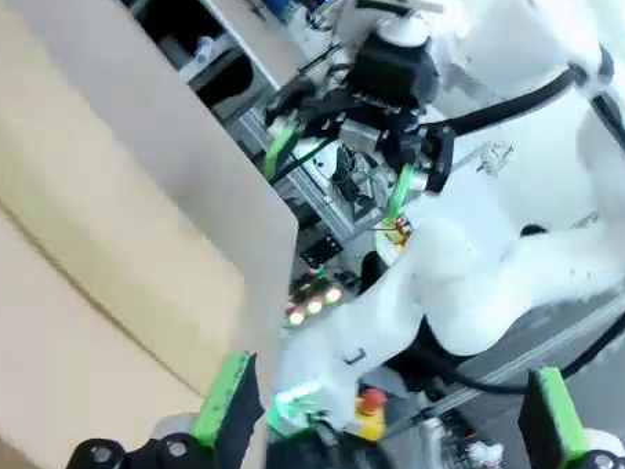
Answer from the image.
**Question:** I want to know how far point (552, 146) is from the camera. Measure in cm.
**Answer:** I'd say 301.1 cm.

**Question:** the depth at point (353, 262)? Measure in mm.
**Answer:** I'd estimate 1943 mm.

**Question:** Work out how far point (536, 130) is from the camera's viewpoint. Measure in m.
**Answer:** 2.968 m or so.

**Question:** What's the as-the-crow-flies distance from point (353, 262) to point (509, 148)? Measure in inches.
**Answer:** Straight line: 66.9 in.

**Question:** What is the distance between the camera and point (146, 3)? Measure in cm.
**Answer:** Depth: 221.1 cm.

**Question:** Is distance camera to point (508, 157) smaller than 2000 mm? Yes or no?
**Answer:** no

